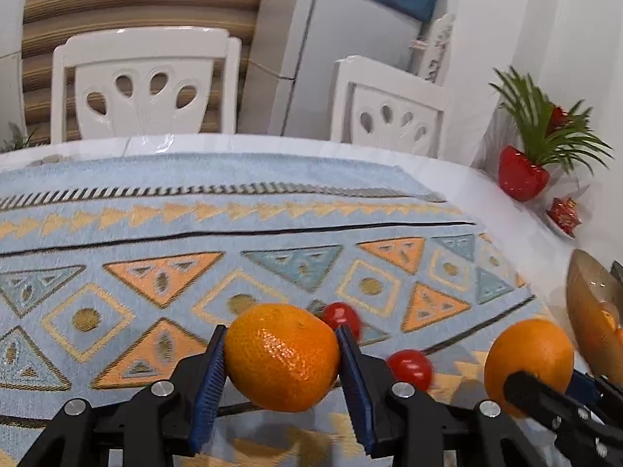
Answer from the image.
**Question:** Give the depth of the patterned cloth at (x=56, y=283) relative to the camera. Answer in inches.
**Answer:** around 6.4 inches

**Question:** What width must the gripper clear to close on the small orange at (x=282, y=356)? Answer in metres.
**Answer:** around 0.041 metres

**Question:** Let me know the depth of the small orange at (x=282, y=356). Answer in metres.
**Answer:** around 0.094 metres

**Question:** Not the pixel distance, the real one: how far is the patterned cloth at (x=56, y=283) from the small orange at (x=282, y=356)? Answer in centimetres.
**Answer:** around 16.6 centimetres

